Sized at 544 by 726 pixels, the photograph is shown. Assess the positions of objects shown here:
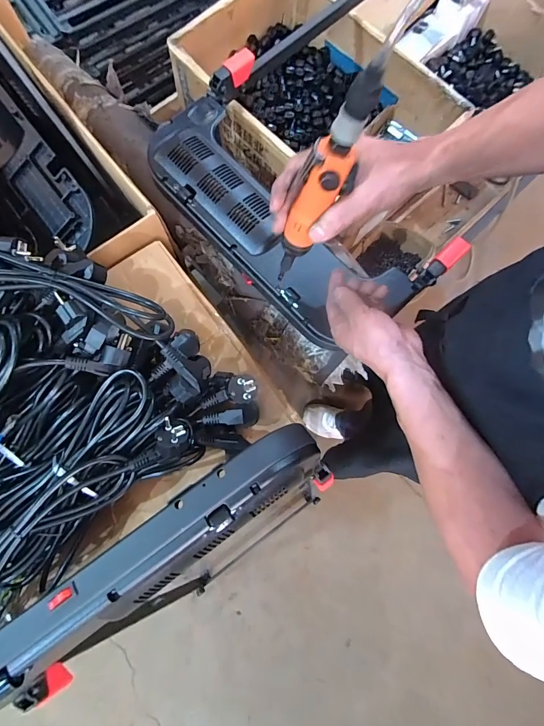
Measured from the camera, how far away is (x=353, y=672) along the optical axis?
1339 millimetres

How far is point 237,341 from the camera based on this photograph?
52.0 cm

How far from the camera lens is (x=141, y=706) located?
3.925 feet

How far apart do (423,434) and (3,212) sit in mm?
694

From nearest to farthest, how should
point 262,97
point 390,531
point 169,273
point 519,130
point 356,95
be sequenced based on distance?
point 356,95 < point 519,130 < point 169,273 < point 262,97 < point 390,531

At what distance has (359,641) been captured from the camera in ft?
4.423

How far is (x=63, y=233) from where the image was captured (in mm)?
526

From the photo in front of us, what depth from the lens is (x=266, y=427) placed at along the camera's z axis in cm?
49.3

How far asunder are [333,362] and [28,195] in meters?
0.531

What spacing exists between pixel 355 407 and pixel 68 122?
3.963ft

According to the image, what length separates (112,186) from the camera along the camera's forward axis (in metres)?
0.592

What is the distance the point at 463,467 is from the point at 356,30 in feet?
2.898

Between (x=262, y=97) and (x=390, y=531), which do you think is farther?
(x=390, y=531)

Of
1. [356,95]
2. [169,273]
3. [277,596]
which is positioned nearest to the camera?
[356,95]

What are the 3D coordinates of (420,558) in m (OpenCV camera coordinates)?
(0.561, 0.738, 1.433)

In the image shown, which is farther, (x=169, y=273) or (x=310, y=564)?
(x=310, y=564)

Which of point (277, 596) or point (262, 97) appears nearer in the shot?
point (262, 97)

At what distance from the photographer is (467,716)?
4.389 ft

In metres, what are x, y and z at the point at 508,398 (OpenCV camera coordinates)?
(0.204, 0.030, 0.327)

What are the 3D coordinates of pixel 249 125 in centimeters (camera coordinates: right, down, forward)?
(-4.4, -44.5, 67.8)

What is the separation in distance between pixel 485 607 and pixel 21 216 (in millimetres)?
738

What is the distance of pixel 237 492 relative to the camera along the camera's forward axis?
0.367m

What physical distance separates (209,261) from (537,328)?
0.471 m
